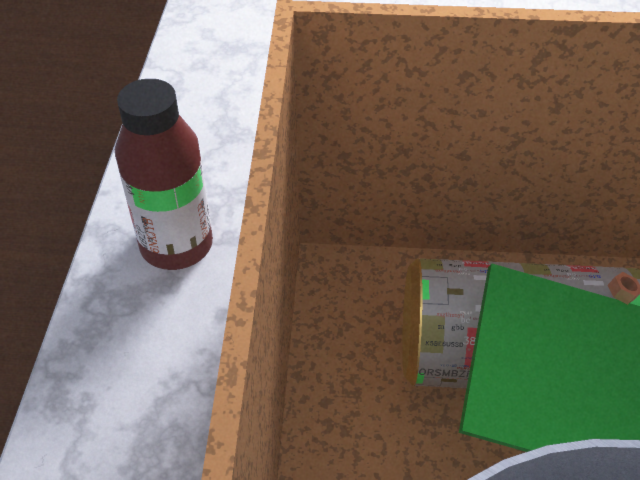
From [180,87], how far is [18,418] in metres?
0.276

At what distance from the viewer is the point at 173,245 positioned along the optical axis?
0.485m

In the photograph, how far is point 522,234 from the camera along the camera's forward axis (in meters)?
0.494

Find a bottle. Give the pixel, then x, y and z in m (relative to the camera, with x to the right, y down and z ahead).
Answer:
(162,176), at (-0.084, -0.034, 0.442)

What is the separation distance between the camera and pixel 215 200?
0.539 meters

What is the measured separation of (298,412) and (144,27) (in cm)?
161.1

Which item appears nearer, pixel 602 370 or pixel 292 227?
pixel 602 370

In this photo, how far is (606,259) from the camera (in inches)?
19.84

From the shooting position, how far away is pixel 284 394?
437 mm

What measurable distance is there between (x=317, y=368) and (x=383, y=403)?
4.1 centimetres

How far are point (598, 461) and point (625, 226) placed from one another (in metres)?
0.211

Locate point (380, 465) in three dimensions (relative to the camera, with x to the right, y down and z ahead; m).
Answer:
(0.030, 0.113, 0.418)

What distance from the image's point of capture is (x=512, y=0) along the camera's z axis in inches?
26.94

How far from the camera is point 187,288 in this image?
49.3 centimetres

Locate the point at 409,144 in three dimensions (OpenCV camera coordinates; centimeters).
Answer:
(4.8, -5.1, 44.4)

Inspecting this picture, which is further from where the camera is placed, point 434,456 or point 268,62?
point 434,456

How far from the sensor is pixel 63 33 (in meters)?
1.876
